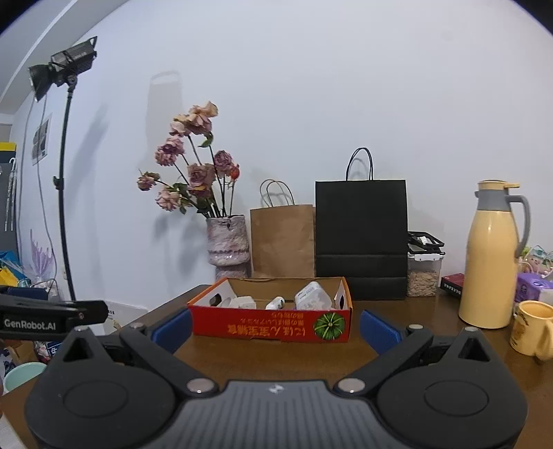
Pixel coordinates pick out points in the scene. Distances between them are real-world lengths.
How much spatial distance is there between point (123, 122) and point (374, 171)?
1.112 m

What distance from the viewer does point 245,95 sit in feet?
2.576

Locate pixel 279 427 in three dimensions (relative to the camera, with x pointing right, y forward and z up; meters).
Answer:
(0.000, 0.043, -0.036)

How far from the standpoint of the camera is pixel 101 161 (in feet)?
3.342

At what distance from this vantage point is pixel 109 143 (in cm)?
98.8

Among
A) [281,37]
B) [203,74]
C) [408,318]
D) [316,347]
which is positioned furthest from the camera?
[203,74]

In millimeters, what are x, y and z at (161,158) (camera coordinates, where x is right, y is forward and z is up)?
(-360, 706, 284)

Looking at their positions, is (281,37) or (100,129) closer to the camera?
(281,37)

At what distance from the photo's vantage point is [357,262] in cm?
66.8

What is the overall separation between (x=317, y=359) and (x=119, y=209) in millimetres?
1076

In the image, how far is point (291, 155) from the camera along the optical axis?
0.784m

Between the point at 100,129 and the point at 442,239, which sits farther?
the point at 100,129

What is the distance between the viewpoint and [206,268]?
0.933 metres

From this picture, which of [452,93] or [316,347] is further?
[452,93]

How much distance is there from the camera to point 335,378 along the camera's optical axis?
1.154 feet

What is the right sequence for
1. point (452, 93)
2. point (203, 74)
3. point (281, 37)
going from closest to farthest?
point (452, 93) < point (281, 37) < point (203, 74)

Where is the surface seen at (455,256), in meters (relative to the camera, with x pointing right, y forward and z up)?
(0.580, 0.690, -0.021)

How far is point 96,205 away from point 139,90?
23.95 inches

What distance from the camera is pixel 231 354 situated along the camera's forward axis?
1.430 feet

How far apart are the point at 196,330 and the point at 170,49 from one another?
1171 mm

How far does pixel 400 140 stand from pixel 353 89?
0.224 m

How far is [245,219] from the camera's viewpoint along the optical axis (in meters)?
0.857

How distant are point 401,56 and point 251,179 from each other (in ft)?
2.288
